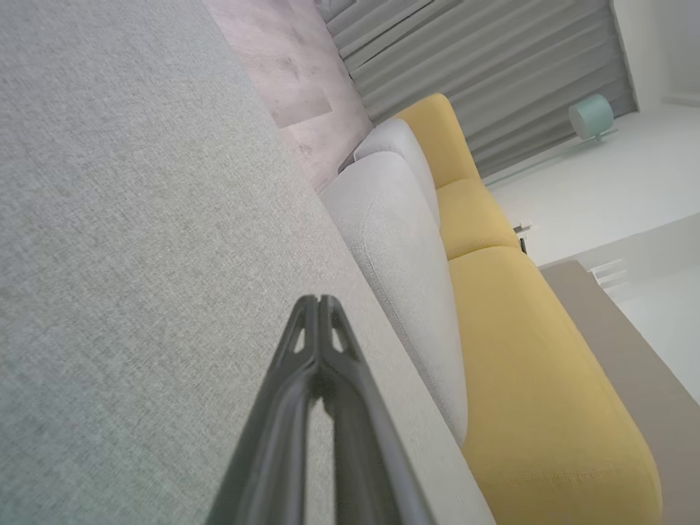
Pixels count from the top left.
Of point (x=695, y=195) and point (x=531, y=210), the more remote from the camera is point (x=531, y=210).
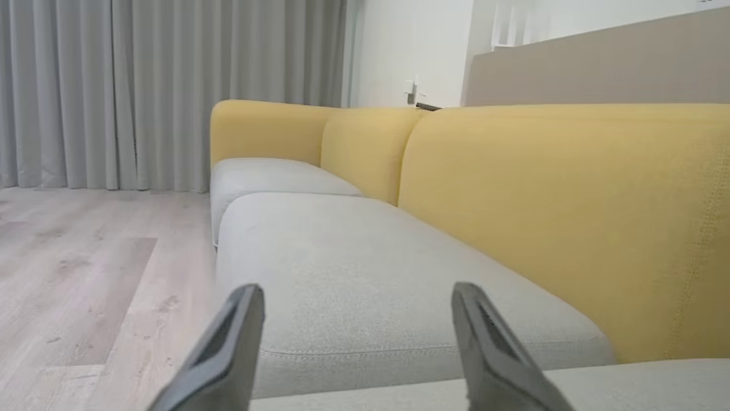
Of point (x=364, y=327) and point (x=576, y=29), the more remote from the camera is point (x=576, y=29).
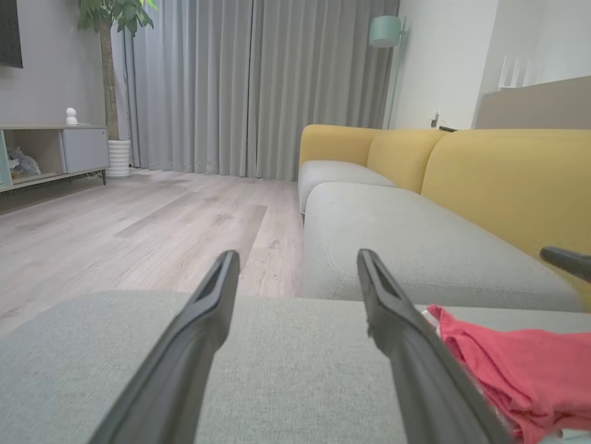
Of point (x=303, y=97) and point (x=445, y=150), the more remote from the camera is point (x=303, y=97).
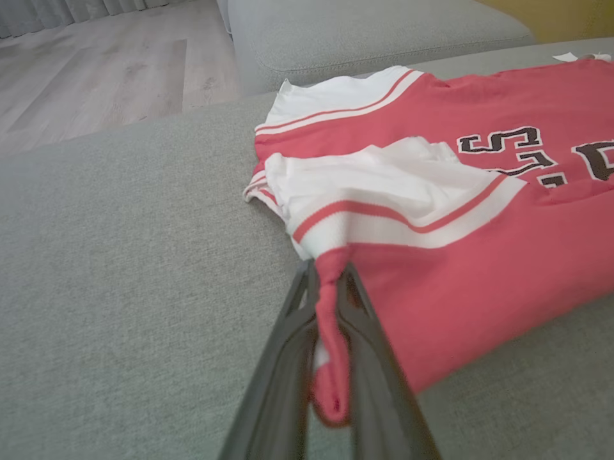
Of point (x=136, y=377) and point (x=509, y=85), the more remote from the camera is point (x=509, y=85).
